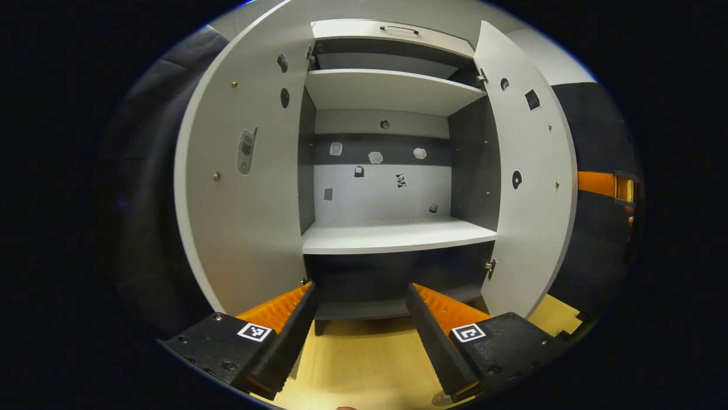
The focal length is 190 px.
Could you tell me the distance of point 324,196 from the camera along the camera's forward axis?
1.948ft

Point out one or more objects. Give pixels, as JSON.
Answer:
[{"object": "tabletop", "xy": [365, 360]}]

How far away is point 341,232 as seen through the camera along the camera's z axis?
43.8cm

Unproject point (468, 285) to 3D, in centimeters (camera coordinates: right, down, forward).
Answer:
(27.7, 24.2, 39.6)

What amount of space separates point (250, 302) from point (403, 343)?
406 mm

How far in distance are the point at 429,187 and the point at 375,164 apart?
206 mm

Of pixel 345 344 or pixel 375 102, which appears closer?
pixel 345 344

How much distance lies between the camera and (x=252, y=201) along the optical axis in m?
0.168

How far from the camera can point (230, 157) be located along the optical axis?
0.124 meters

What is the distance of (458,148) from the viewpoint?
54.2 centimetres

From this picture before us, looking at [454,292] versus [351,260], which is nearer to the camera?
[454,292]

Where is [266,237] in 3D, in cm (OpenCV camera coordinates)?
(-11.5, 4.4, 19.7)

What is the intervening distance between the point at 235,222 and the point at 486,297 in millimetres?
517

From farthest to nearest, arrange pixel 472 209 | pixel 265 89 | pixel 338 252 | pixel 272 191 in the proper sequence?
pixel 472 209, pixel 338 252, pixel 272 191, pixel 265 89

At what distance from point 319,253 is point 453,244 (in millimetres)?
261

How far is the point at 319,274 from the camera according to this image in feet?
1.697

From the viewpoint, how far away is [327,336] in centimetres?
37.8

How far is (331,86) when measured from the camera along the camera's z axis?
1.298ft
